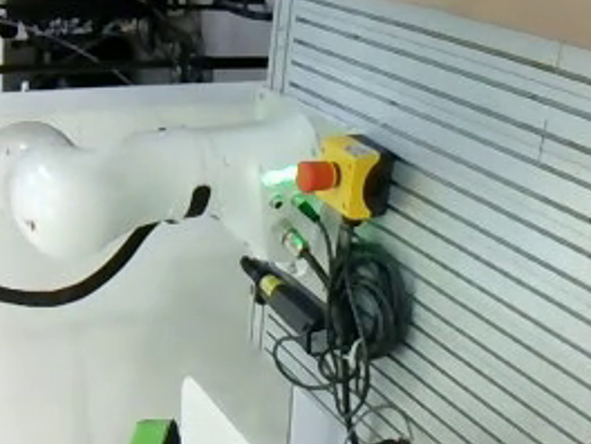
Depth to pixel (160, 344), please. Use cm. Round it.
Roughly 210cm.
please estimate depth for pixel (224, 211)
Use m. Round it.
Roughly 1.01m.
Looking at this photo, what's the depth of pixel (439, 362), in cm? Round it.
Roughly 90cm.
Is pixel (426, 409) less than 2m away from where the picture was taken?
Yes.
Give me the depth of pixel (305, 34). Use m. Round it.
Roughly 1.07m.
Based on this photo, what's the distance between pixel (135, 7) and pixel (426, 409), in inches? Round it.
Roughly 107in.
